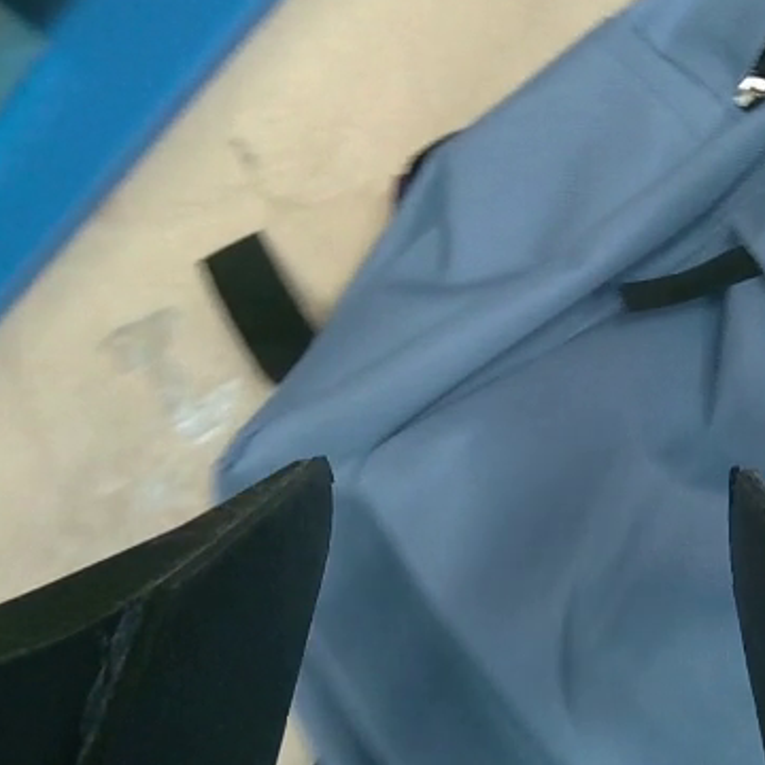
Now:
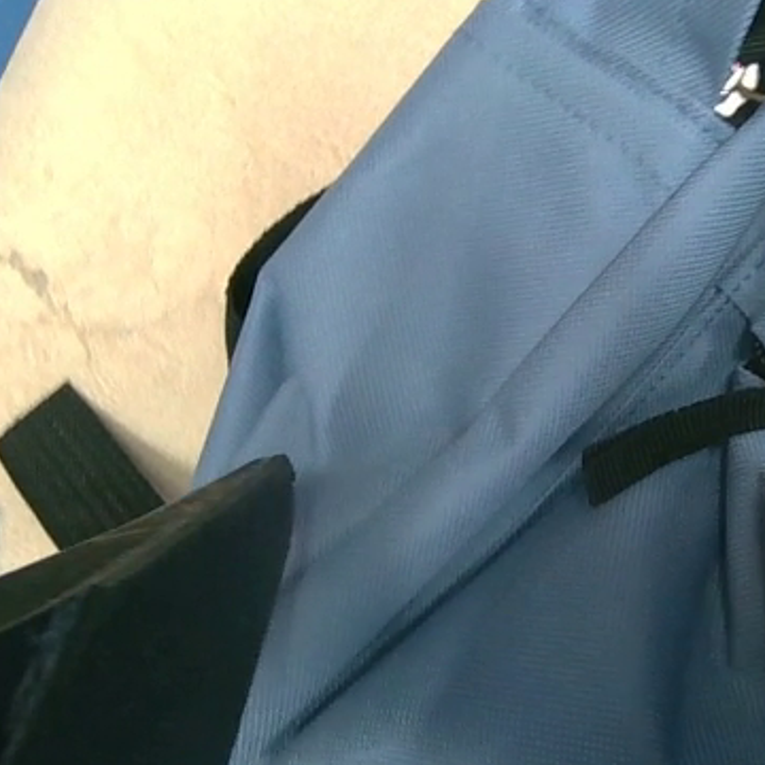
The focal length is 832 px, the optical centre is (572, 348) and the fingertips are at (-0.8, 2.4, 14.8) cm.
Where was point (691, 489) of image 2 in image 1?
[699, 314]
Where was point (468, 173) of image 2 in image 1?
[578, 114]
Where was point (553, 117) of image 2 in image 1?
[637, 89]
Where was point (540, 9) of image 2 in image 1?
[639, 29]
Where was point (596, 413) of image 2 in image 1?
[633, 265]
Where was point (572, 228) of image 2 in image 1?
[638, 153]
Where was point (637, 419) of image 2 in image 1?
[663, 269]
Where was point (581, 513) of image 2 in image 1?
[618, 319]
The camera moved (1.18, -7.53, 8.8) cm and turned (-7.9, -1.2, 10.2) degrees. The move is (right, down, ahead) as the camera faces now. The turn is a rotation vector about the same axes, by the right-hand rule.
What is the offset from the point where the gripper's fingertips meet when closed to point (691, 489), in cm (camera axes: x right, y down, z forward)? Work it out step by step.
Same point in image 1: (699, 314)
Lens distortion: small
With the camera's turn undone = (699, 314) rotated by (7.9, 1.2, -10.2) degrees = (701, 174)
Parallax in y = 174 − 489 = -315 px
Pixels from centre = 174 − 348 = -174 px
Depth = (focal length × move down − pixels from centre × move ahead) / parallax = (832 × (-7.53) − (-174) × 8.8) / (-315) = (-6264.96 − (-1531.2)) / (-315) = -4733.76 / (-315) = 15.0 cm
Right of the camera = (x − centre x) × depth / focal length = (691 − 572) × 15.0 / 832 = 2.1 cm
Down from the camera = (y − centre y) × depth / focal length = (489 − 348) × 15.0 / 832 = 2.5 cm
Offset = (right, down, depth) − fingertips = (2.1, 2.5, 15.0) − (-0.8, 2.4, 14.8) = (2.9, 0.1, 0.2) cm
Between the fingers? maybe
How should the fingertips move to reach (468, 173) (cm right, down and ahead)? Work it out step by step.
Same point in image 1: (578, 114)
Lens distortion: small
With the camera's turn undone = (578, 114) rotated by (7.9, 1.2, -10.2) degrees = (542, -14)
Parallax in y = -14 − 173 = -187 px
Pixels from centre = -14 − 348 = -362 px
Depth = (focal length × move down − pixels from centre × move ahead) / parallax = (832 × (-7.53) − (-362) × 8.8) / (-187) = (-6264.96 − (-3185.6)) / (-187) = -3079.36 / (-187) = 16.5 cm
Right of the camera = (x − centre x) × depth / focal length = (468 − 572) × 16.5 / 832 = -2.1 cm
Down from the camera = (y − centre y) × depth / focal length = (173 − 348) × 16.5 / 832 = -3.5 cm
Offset = (right, down, depth) − fingertips = (-2.1, -3.5, 16.5) − (-0.8, 2.4, 14.8) = (-1.3, -5.9, 1.7) cm
Between the fingers? no
